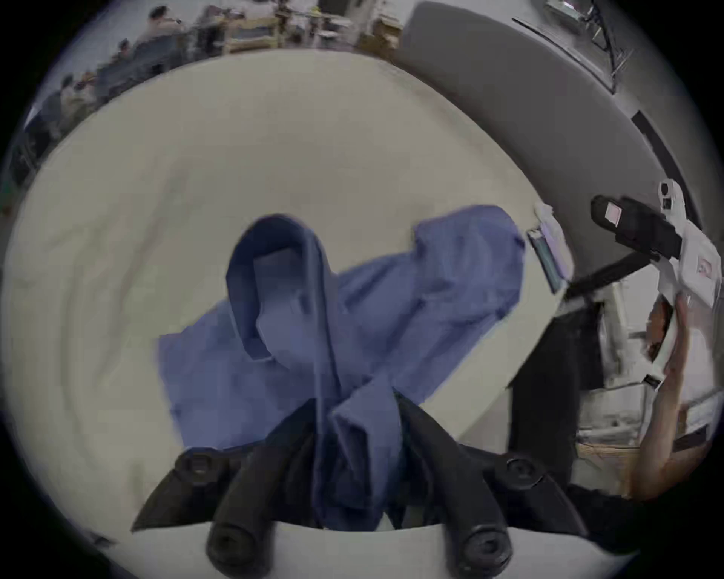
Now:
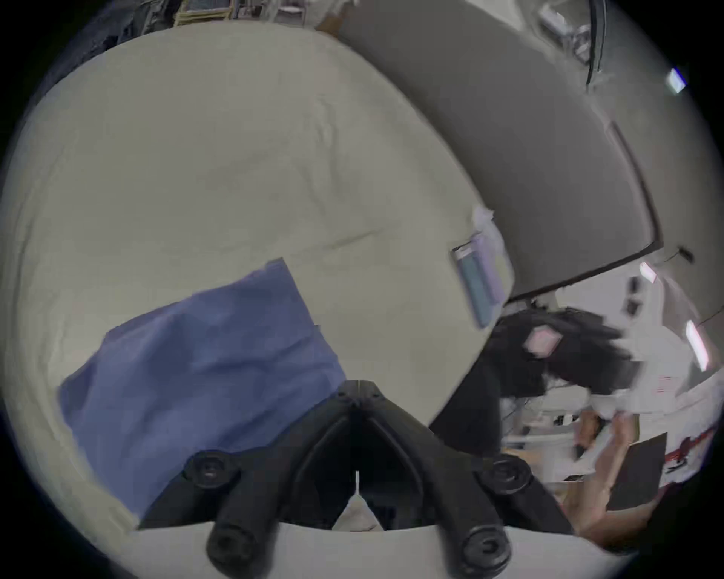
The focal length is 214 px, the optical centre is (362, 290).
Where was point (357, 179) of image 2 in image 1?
[456, 181]
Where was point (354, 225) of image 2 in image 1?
[464, 213]
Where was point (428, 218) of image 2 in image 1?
[506, 211]
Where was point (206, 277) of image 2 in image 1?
[385, 235]
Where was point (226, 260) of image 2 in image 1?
[395, 226]
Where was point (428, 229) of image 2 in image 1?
[507, 220]
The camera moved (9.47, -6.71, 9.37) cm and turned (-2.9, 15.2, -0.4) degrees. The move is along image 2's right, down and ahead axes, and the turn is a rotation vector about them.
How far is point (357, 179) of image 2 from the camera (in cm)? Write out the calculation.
Match in image 1: (456, 181)
Lens distortion: too large to triangulate
Depth ≈ 29.3 cm
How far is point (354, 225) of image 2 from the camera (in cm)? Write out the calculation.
Match in image 1: (464, 213)
Lens distortion: too large to triangulate
Depth ≈ 26.4 cm
